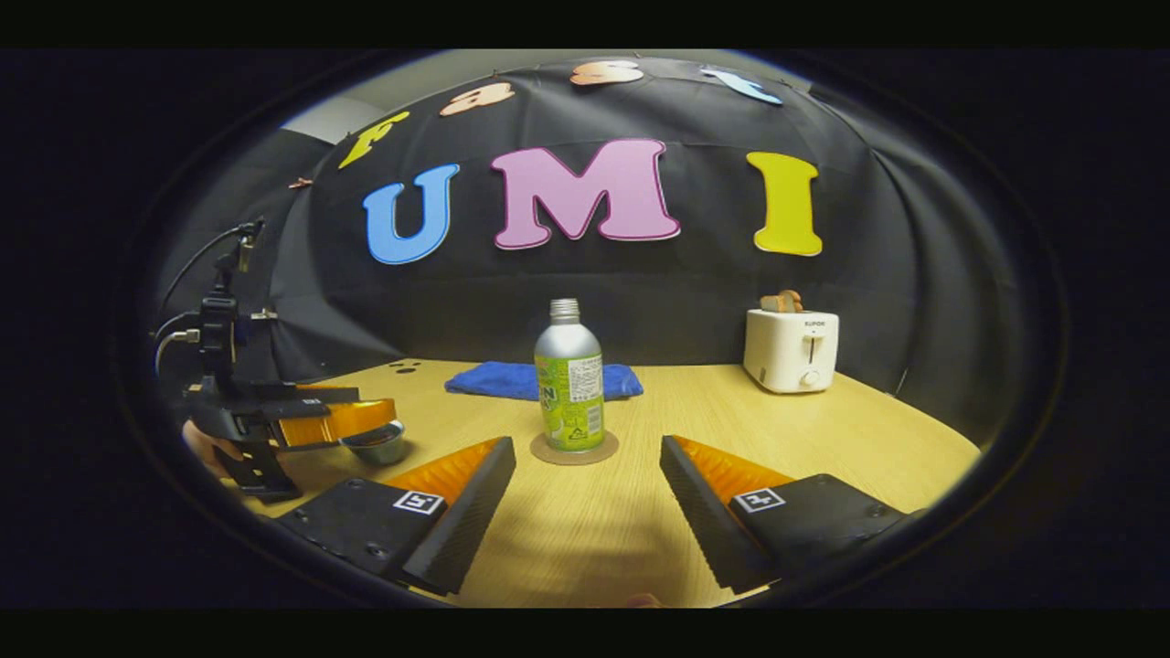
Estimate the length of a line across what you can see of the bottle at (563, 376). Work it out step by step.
Actual span ≈ 6.6 cm
Edges: (537, 379), (603, 372)
Span in the image = sqrt((603 - 537)^2 + (379 - 372)^2) = 66 px
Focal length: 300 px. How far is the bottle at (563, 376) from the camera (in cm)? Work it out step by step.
Depth = focal length * actual span / span in the image = 300 * 6.6 / 66 = 30.0 cm
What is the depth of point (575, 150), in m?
0.525
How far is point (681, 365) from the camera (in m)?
0.652
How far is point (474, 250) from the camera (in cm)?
64.3
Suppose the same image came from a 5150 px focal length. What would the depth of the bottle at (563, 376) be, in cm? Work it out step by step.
Depth = focal length * actual span / span in the image = 5150 * 6.6 / 66 = 515.0 cm
